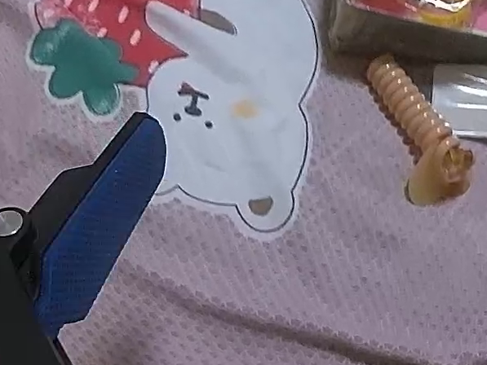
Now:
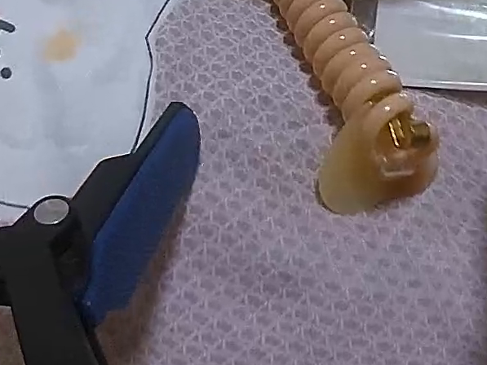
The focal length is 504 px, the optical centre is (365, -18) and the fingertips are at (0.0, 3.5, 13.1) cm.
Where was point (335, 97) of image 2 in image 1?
[416, 139]
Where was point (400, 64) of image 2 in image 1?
[449, 121]
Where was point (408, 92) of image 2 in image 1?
[455, 136]
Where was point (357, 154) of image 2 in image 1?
[430, 169]
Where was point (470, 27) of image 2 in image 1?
out of view
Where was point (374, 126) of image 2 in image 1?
[441, 153]
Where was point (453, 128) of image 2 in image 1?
[478, 159]
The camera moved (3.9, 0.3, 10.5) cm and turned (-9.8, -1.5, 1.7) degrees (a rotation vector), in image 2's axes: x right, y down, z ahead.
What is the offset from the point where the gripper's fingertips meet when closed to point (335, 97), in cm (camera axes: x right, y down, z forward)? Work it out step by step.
In image 1: (416, 139)
Lens distortion: small
With the camera's turn undone = (416, 139) rotated by (9.8, 1.5, -1.7) degrees = (430, 47)
Shift in x = 430 - 335 = 95 px
Pixels from centre = 430 - 365 = 65 px
Depth = (focal length * move right - pixels from centre * move ahead) / shift = (504 * 3.9 - 65 * 10.5) / 95 = (1965.6 - 682.5) / 95 = 1283.1 / 95 = 13.5 cm
Right of the camera = (x - centre x) * depth / focal length = (335 - 365) * 13.5 / 504 = -0.8 cm
Down from the camera = (y - centre y) * depth / focal length = (97 - (-18)) * 13.5 / 504 = 3.1 cm
From the fingertips = (right, down, depth) - fingertips = (-0.8, 3.1, 13.5) - (0.0, 3.5, 13.1) = (-0.8, -0.4, 0.4) cm
Between the fingers? maybe
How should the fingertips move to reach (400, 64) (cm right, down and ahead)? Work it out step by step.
In image 1: (449, 121)
Lens distortion: small
With the camera's turn undone = (449, 121) rotated by (9.8, 1.5, -1.7) degrees = (463, 29)
Shift in x = 463 - 400 = 63 px
Pixels from centre = 463 - 365 = 98 px
Depth = (focal length * move right - pixels from centre * move ahead) / shift = (504 * 3.9 - 98 * 10.5) / 63 = (1965.6 - 1029) / 63 = 936.6 / 63 = 14.9 cm
Right of the camera = (x - centre x) * depth / focal length = (400 - 365) * 14.9 / 504 = 1.0 cm
Down from the camera = (y - centre y) * depth / focal length = (64 - (-18)) * 14.9 / 504 = 2.4 cm
From the fingertips = (right, down, depth) - fingertips = (1.0, 2.4, 14.9) - (0.0, 3.5, 13.1) = (1.0, -1.1, 1.8) cm
Between the fingers? no
